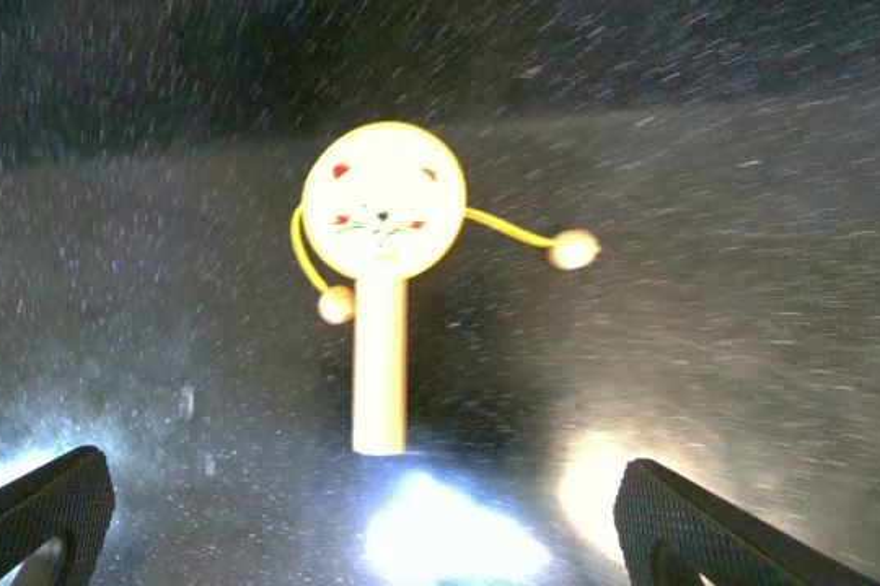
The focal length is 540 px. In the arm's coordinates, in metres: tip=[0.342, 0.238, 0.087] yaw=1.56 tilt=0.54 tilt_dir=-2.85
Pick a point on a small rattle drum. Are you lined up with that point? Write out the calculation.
Small rattle drum: pixel (380, 326)
Spot straight below the gripper: (401, 405)
Error right in the image ≈ -0.006 m
Error up in the image ≈ 0.023 m
Image right, in the arm's axes = (cos(yaw), sin(yaw)) = (cos(1.56), sin(1.56)) = (0.011, 1.000)
Image up, in the arm's axes = (-sin(yaw), cos(yaw)) = (-1.000, 0.011)
Move = error right × image right + error up × image up = -0.006 × (0.011, 1.000) + 0.023 × (-1.000, 0.011) = (-0.023, -0.006) m
Target = tip + move = (0.342, 0.238) + (-0.023, -0.006) = (0.319, 0.232) m
Distance to move = √((-0.023)² + (-0.006)²) = 0.024 m
Lined up (within 0.02 m)? 0.024 ≥ 0.02, so no
